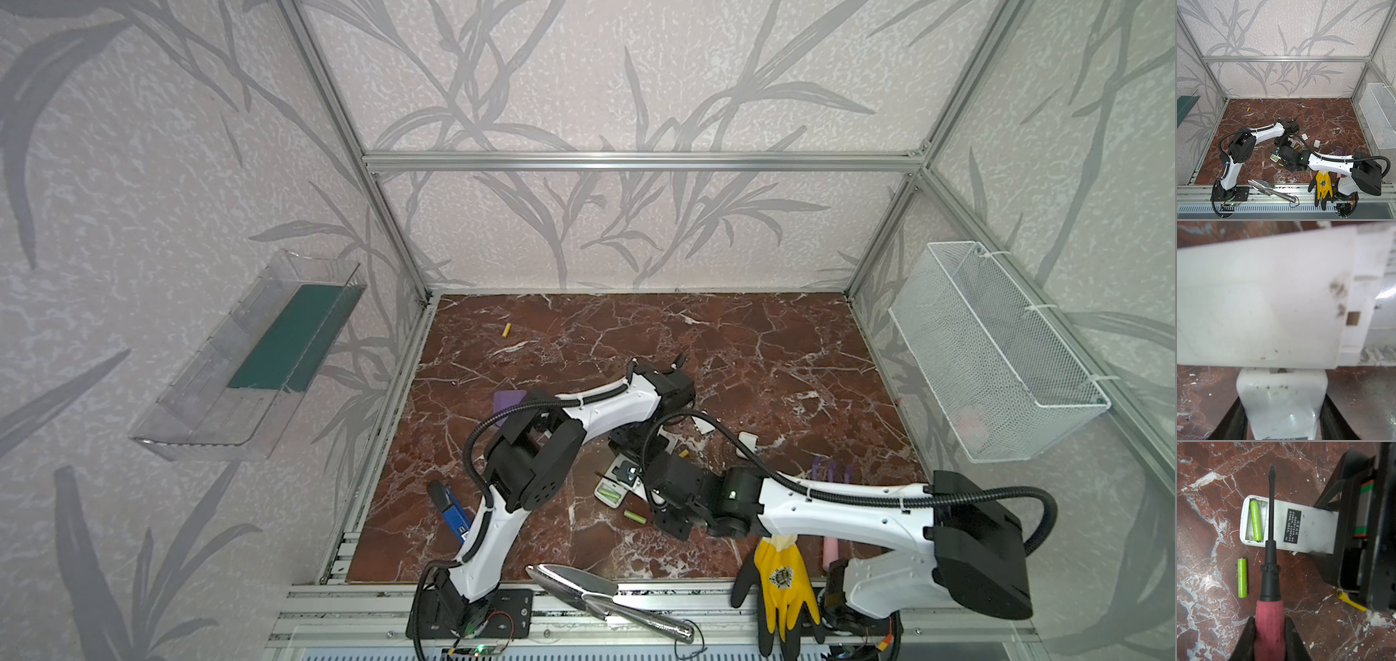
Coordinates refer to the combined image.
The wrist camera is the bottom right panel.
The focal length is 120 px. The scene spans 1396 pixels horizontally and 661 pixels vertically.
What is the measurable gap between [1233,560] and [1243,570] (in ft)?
0.061

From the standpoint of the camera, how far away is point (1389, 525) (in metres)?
0.070

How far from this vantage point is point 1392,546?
7.2 cm

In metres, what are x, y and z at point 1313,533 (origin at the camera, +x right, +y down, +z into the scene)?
(0.032, -0.021, 0.160)

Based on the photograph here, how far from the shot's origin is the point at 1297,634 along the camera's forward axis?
76 millimetres

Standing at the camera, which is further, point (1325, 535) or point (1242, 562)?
point (1325, 535)

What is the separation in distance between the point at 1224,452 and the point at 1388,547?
0.631 feet

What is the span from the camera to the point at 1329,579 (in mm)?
92

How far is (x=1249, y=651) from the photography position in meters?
0.063

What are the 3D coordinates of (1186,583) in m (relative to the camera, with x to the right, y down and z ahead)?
(-0.116, 0.035, 0.128)

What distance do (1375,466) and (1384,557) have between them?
0.053m

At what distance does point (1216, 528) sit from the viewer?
141 mm

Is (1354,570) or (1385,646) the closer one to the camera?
(1354,570)

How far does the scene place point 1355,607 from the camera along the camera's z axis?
0.194 m

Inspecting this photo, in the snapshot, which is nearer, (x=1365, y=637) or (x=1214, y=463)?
(x=1214, y=463)

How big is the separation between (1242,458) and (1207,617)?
0.192 m

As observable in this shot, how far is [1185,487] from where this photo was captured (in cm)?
13.3
